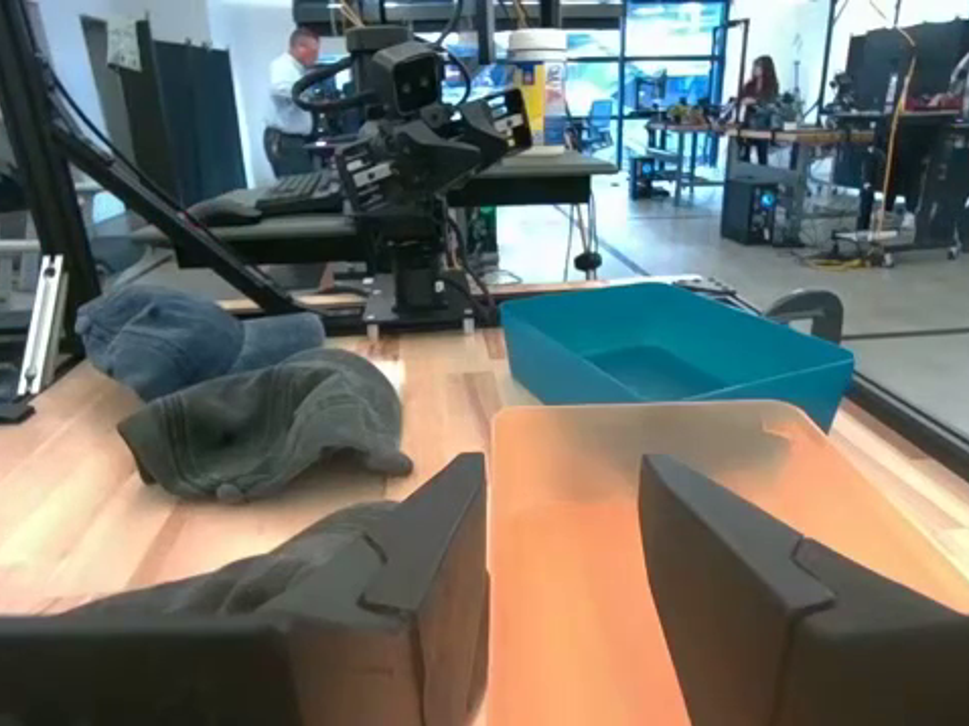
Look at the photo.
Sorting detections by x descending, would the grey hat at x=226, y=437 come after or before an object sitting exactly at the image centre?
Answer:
after
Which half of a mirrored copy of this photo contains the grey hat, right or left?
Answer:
right
